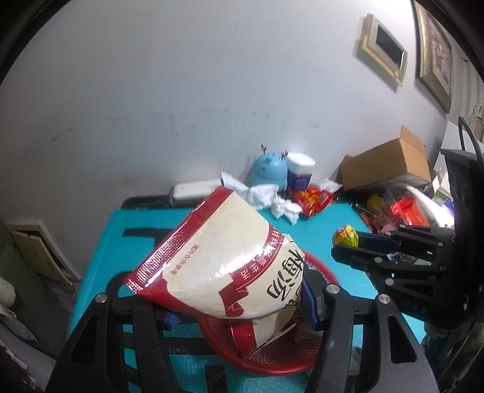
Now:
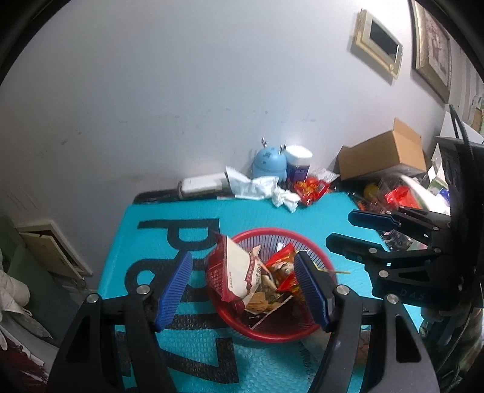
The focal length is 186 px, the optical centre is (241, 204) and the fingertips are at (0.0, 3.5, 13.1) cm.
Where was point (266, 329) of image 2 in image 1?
[264, 359]
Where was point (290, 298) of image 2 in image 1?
[293, 327]
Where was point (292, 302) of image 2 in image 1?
[295, 329]
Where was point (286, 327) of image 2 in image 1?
[286, 355]
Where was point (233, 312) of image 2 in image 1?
[224, 338]
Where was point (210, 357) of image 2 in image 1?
[198, 385]
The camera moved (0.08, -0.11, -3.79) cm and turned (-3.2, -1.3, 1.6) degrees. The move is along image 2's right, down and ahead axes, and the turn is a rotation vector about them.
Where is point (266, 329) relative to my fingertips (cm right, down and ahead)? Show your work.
In image 1: (264, 359)
Lens distortion: too large to triangulate
Depth ≈ 19.1 cm
Right of the camera ≈ 3.2 cm
Down from the camera ≈ 15.4 cm
From the fingertips = (right, down, depth) - fingertips = (3.2, 15.4, 19.1) - (0.0, 3.5, 13.1) = (3.2, 11.9, 6.0) cm
Between the fingers? no
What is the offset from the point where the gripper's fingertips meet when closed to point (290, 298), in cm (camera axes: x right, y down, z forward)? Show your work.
In image 1: (293, 327)
Lens distortion: too large to triangulate
Depth ≈ 19.2 cm
Right of the camera ≈ 5.8 cm
Down from the camera ≈ 11.0 cm
From the fingertips = (right, down, depth) - fingertips = (5.8, 11.0, 19.2) - (0.0, 3.5, 13.1) = (5.8, 7.5, 6.1) cm
Between the fingers? no
